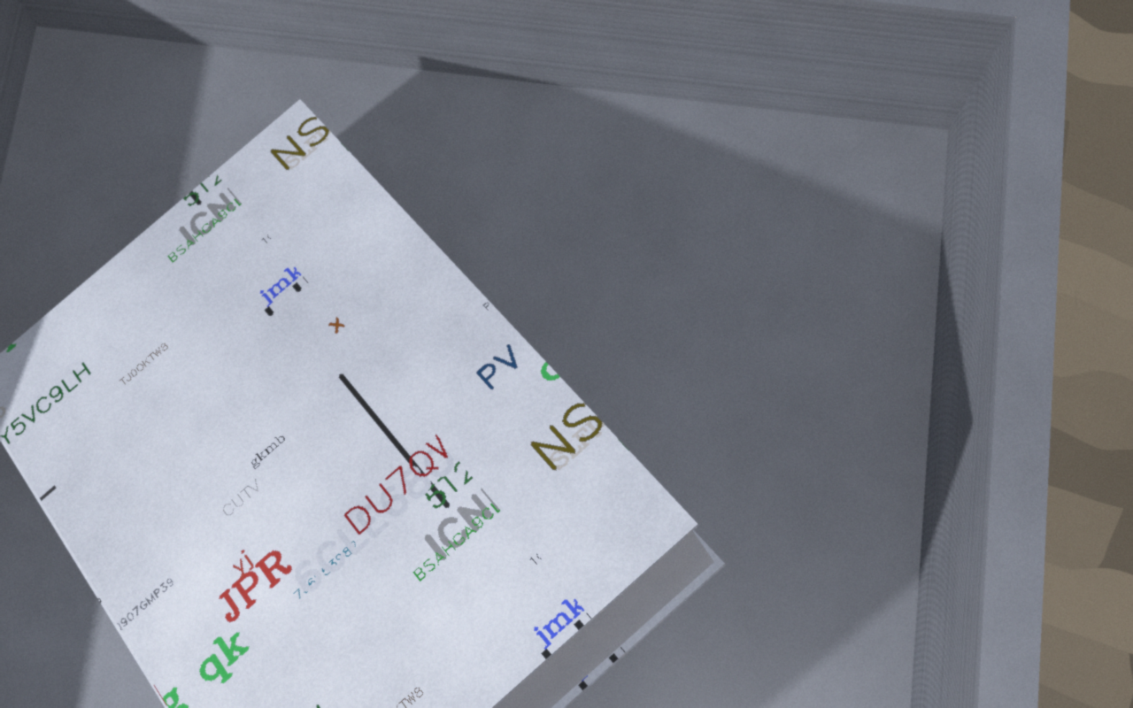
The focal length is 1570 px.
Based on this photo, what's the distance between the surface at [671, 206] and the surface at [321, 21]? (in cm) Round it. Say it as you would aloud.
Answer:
Eleven centimetres
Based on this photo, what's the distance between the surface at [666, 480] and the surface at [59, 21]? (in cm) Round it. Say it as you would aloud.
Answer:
Twenty-two centimetres
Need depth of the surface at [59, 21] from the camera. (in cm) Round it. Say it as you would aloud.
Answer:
Forty-seven centimetres
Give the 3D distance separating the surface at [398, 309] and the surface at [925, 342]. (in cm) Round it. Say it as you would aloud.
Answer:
Sixteen centimetres
